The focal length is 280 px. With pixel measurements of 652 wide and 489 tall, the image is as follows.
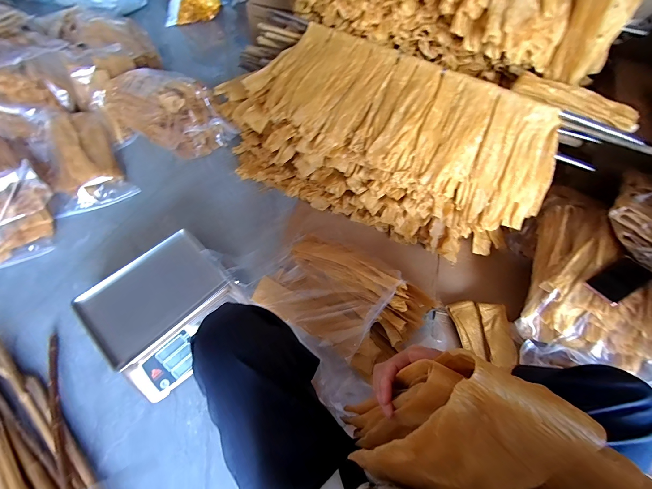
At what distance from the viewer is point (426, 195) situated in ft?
2.616

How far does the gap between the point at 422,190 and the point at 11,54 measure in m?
1.380

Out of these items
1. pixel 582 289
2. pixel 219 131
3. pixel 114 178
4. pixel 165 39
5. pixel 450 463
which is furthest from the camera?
pixel 165 39

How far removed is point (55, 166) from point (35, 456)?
864 mm

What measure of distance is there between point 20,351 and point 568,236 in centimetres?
148.2

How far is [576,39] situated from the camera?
2.350 feet

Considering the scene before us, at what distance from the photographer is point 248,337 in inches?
15.35

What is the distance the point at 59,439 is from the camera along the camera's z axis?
0.619m

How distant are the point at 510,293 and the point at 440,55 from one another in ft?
2.546

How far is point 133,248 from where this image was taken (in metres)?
0.888

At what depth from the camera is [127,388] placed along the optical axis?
2.353 feet

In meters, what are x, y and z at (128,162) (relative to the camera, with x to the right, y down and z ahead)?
(-0.745, -0.308, 1.051)

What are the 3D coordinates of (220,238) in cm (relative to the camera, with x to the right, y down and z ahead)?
(-35.3, -2.2, 93.3)

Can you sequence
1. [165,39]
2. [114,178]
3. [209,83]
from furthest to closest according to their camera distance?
[165,39] → [209,83] → [114,178]

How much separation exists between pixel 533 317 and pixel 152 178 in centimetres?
128.4

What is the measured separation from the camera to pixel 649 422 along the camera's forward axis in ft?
1.330

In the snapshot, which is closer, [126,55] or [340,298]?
[340,298]

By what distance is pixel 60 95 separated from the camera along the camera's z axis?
1.004 meters

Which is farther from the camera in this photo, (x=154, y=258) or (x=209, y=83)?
(x=209, y=83)

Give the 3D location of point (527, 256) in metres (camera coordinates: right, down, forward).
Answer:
(0.643, 0.039, 0.888)

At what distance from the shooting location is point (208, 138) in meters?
1.036

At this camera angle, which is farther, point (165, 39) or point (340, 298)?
point (165, 39)

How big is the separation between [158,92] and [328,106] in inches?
22.55
